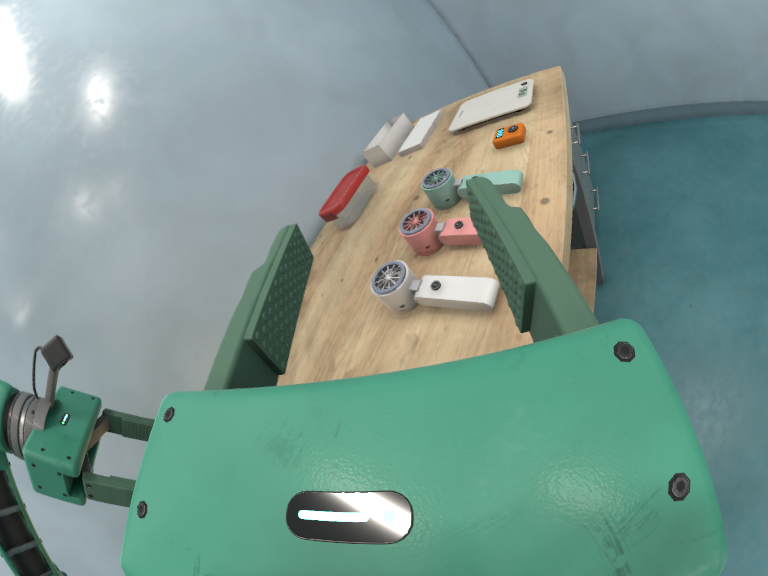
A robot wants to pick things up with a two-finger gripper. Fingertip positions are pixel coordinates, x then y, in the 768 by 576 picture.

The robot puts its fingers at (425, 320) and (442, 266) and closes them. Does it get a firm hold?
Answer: Yes

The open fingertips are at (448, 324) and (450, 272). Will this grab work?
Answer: Yes

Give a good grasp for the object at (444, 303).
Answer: [[426, 318], [428, 268]]

